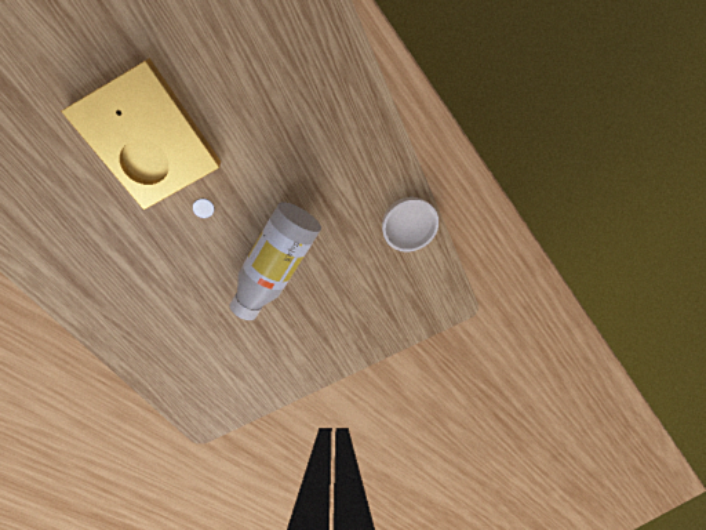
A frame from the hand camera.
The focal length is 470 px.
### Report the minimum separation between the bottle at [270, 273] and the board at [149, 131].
About 60mm.

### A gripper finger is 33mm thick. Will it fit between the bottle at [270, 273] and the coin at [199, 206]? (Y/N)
Y.

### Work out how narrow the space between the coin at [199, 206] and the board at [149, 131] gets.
About 20mm.

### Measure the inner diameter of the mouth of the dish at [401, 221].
About 53mm.

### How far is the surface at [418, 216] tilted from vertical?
About 90°.

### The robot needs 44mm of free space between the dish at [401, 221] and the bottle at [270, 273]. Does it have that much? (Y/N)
Y.

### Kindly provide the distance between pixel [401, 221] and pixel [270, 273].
About 143mm.

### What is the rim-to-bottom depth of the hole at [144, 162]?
About 11mm.

